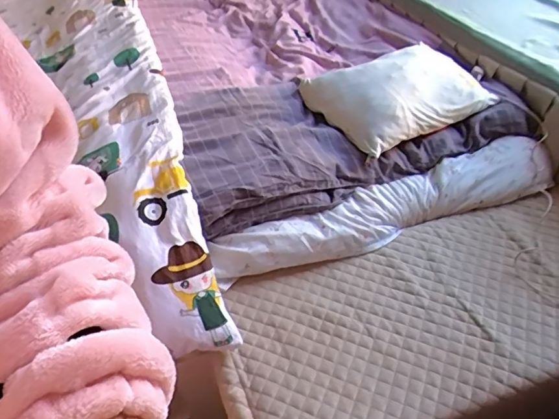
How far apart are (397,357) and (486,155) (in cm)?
50.8

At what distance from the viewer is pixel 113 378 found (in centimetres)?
21.8

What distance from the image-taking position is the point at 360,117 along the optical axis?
98.9 centimetres

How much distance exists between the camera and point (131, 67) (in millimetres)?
1216

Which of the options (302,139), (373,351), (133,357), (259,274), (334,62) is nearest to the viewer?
(133,357)

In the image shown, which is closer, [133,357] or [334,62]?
[133,357]

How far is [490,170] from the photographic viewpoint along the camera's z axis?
3.306 feet

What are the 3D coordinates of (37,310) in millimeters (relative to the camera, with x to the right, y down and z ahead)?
(-114, 48, 221)

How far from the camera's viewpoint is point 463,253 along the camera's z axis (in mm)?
914

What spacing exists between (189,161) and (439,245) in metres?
0.528

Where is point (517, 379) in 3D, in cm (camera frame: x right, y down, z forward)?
(37.3, 26.6, 73.2)

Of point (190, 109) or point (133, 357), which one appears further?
point (190, 109)

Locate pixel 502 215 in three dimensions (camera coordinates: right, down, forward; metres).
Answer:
(0.468, 0.012, 0.982)

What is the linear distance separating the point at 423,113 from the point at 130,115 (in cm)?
65.0

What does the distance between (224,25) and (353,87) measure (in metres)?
0.623

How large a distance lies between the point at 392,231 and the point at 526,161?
33.8 centimetres

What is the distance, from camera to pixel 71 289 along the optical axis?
9.02 inches

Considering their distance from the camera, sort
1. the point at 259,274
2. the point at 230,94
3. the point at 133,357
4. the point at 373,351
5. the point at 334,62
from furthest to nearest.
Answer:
the point at 334,62, the point at 230,94, the point at 259,274, the point at 373,351, the point at 133,357

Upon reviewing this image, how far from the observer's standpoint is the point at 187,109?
108.2 cm

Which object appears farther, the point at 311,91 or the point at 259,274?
the point at 311,91

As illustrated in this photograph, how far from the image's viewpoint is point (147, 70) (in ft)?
3.813

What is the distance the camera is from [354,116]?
100.6cm

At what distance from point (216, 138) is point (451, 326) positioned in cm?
59.2
